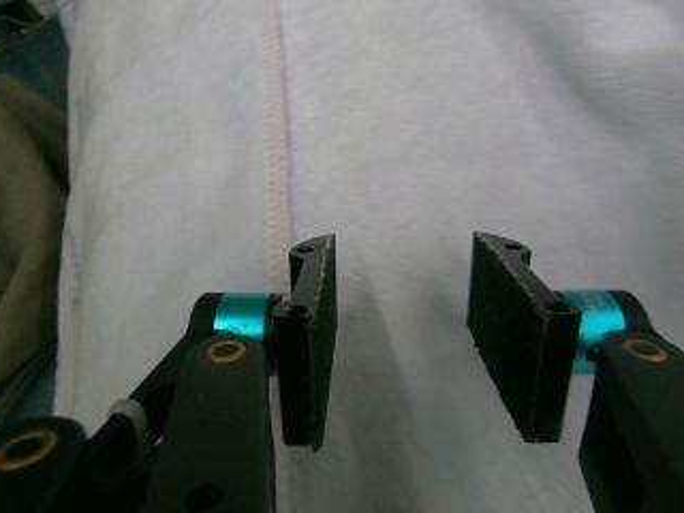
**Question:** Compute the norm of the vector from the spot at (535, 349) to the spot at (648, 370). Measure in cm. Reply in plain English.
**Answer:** Between the spot at (535, 349) and the spot at (648, 370), the distance is 1.6 cm.

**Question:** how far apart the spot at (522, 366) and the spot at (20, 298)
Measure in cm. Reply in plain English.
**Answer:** The spot at (522, 366) and the spot at (20, 298) sit about 22.2 cm from each other.

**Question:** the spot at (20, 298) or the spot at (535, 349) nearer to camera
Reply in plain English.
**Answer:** In the comparison between the spot at (20, 298) and the spot at (535, 349), the closer to the camera is the spot at (535, 349).

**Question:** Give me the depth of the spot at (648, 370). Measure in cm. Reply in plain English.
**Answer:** Seen from the camera, the spot at (648, 370) lies at a depth of 6.3 cm.

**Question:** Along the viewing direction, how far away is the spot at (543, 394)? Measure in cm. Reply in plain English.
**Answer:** The distance from the camera to the spot at (543, 394) is 7.4 cm.

